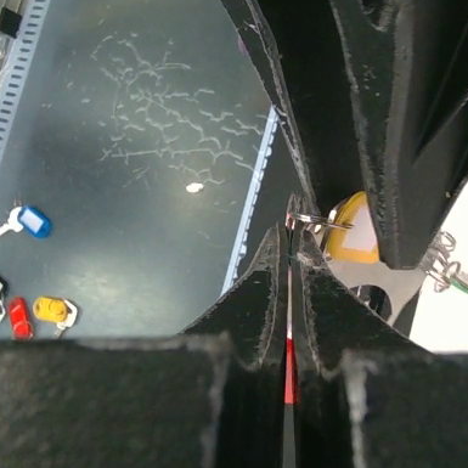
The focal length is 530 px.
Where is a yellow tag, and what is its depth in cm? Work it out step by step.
Pixel: (350, 242)
Endpoints: (351, 197), (351, 260)
Apparent size = 260 − 197 = 63 px
Actual size ≈ 1.9 cm
Distance = focal length × actual size ÷ apparent size = 530 × 1.9 ÷ 63 = 16.0 cm
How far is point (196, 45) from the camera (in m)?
0.52
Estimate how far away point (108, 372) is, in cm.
3.2
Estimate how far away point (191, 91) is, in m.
0.51
